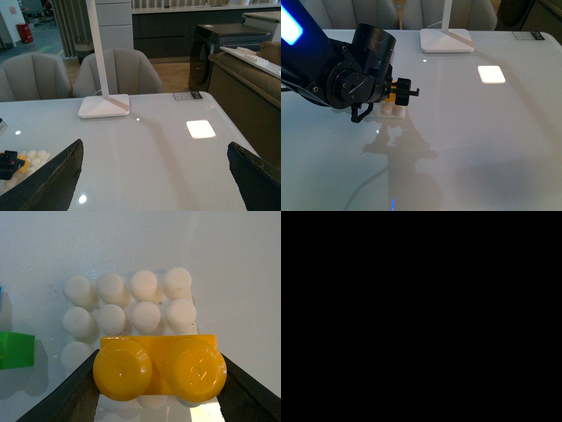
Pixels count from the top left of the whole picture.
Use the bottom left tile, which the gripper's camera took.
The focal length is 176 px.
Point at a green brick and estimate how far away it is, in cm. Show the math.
Location: (15, 349)
Endpoints: (17, 332), (17, 368)
Span in the image = 368 − 332 = 36 px
Real span ≈ 3.0 cm
Depth = focal length × real span / span in the image = 176 × 3.0 / 36 = 14.7 cm
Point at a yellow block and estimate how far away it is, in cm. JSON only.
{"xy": [157, 368], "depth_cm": 8.5}
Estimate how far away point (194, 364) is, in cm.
7.1
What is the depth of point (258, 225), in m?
0.199
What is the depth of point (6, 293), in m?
0.194
